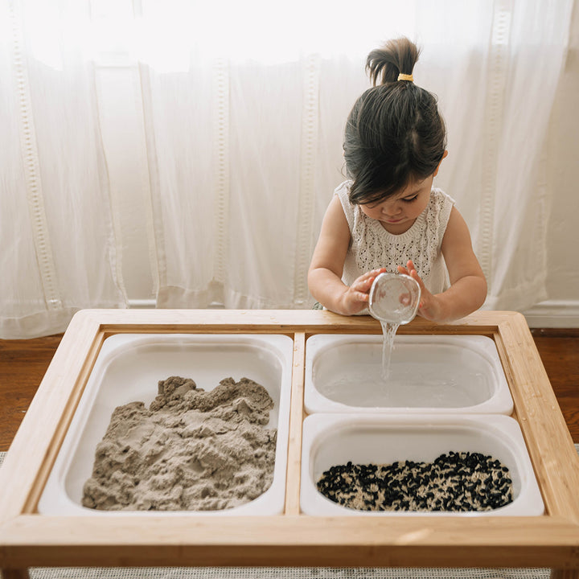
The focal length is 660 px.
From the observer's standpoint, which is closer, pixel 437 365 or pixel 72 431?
pixel 72 431

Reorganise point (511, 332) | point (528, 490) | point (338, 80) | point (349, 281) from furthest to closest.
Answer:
point (338, 80)
point (349, 281)
point (511, 332)
point (528, 490)

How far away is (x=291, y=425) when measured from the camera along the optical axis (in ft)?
3.41

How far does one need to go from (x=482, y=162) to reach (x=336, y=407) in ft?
4.12

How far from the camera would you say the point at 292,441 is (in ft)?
3.31

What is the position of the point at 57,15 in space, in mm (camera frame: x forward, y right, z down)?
(1857, -658, -776)

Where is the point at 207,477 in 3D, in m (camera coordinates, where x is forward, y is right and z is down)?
(1.01, -0.13, 0.29)

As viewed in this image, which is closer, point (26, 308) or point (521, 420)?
point (521, 420)

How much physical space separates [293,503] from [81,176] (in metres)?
1.48

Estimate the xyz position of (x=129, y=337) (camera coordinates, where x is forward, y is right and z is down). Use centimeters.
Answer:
(127, -31, 9)

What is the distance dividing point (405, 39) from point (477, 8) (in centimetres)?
74

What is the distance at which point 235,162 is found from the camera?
208cm

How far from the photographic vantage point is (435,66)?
195 cm

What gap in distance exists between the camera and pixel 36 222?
214cm

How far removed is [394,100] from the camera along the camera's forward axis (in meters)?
1.20

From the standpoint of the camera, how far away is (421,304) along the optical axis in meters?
1.22

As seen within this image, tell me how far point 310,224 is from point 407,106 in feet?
3.20

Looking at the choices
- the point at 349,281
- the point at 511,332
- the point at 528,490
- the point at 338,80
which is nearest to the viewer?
the point at 528,490

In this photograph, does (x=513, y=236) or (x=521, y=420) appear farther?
(x=513, y=236)

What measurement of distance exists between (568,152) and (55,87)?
1.60 metres

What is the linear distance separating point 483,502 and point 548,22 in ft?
4.91

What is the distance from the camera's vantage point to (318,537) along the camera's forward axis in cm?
83

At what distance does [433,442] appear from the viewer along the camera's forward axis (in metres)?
1.07
